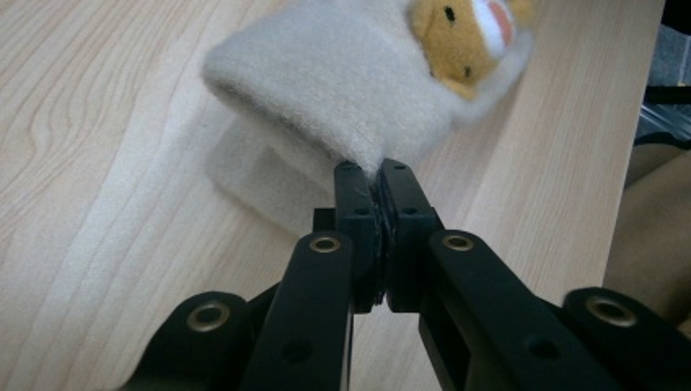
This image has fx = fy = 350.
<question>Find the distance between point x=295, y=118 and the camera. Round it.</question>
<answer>11 cm</answer>
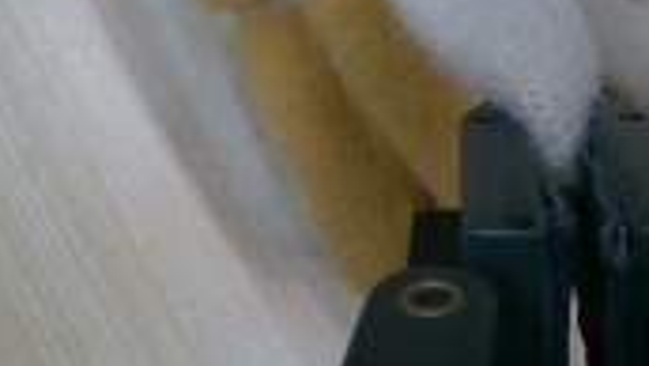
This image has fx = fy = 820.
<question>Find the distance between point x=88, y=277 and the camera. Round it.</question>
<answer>19 cm</answer>
